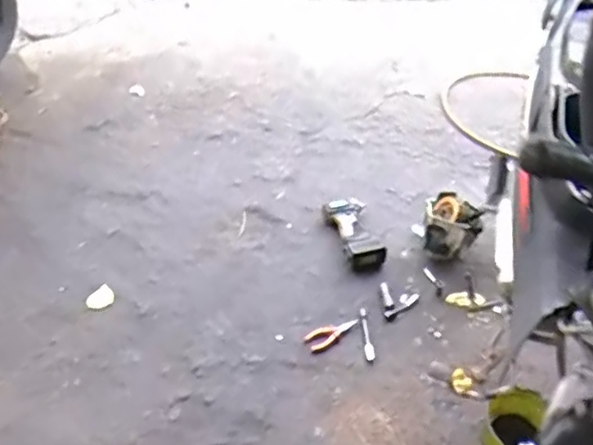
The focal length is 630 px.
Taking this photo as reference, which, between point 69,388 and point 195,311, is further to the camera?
point 195,311

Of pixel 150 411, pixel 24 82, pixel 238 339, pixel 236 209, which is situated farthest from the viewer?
pixel 24 82

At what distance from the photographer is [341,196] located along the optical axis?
2.12 metres

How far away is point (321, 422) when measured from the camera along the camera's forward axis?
1518 mm

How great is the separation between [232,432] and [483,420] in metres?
0.59

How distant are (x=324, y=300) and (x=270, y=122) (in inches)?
33.09

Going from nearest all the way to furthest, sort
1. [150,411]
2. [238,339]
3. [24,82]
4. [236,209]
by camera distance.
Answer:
1. [150,411]
2. [238,339]
3. [236,209]
4. [24,82]

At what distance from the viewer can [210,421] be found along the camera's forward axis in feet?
4.96

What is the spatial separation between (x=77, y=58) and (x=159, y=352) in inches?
57.92

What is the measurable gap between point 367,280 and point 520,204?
24.14 inches

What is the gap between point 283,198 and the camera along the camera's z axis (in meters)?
2.09

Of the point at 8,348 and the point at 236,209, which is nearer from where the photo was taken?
the point at 8,348

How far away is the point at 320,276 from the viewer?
1.81 metres

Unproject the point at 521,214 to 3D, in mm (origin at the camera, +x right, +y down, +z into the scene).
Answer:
(461, -16, 1300)

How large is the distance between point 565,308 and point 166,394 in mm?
945

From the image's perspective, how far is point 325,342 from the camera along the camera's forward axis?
5.473ft

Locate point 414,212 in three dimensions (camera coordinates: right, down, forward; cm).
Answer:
(37.9, -3.3, 204.0)

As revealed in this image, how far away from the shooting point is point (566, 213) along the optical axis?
3.860 feet

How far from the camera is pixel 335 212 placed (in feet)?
6.51

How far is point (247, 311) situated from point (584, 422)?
1.02 metres

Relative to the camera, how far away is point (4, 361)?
1.56 metres

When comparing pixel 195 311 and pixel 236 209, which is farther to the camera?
pixel 236 209

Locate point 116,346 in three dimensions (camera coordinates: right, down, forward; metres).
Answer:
(-0.466, 0.321, 1.638)
